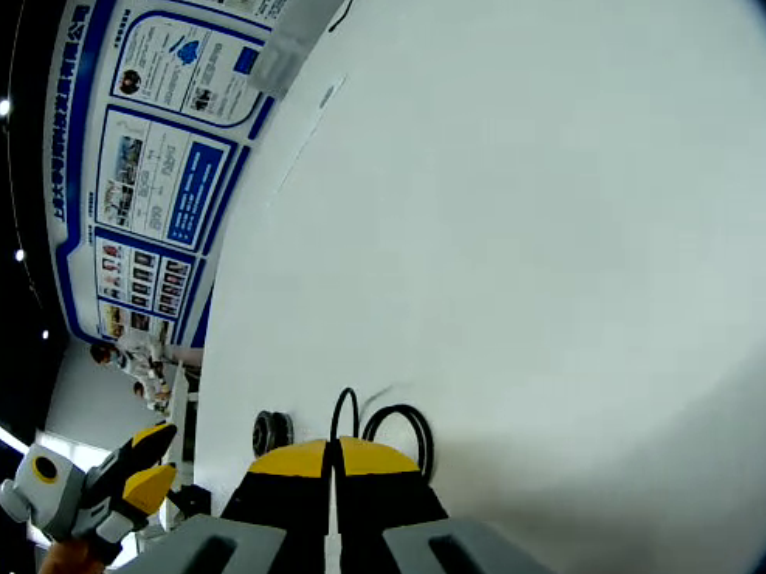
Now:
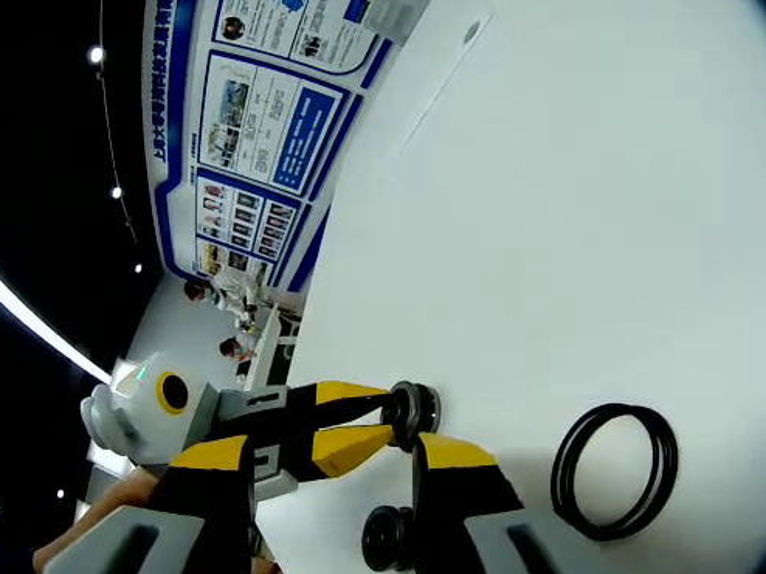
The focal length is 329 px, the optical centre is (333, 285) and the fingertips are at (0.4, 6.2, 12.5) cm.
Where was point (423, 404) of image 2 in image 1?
[278, 427]
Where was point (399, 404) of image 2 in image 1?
[260, 429]
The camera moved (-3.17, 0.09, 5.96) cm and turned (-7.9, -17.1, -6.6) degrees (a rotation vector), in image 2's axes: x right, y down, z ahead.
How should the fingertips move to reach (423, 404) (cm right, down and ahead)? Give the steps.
Same point in image 1: (278, 427)
Lens distortion: too large to triangulate
Estimated depth ≈ 17.1 cm
Right of the camera ≈ 5.0 cm
Down from the camera ≈ 6.7 cm
From the fingertips = (right, down, depth) - fingertips = (5.0, 6.7, 17.1) - (0.4, 6.2, 12.5) = (4.6, 0.5, 4.6) cm
Is that point where the fingertips would close? no
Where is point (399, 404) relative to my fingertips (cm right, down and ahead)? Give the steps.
Same point in image 1: (260, 429)
Lens distortion: too large to triangulate
Estimated depth ≈ 18.2 cm
Right of the camera ≈ 3.9 cm
Down from the camera ≈ 7.0 cm
From the fingertips = (right, down, depth) - fingertips = (3.9, 7.0, 18.2) - (0.4, 6.2, 12.5) = (3.5, 0.8, 5.7) cm
Is that point where the fingertips would close? no
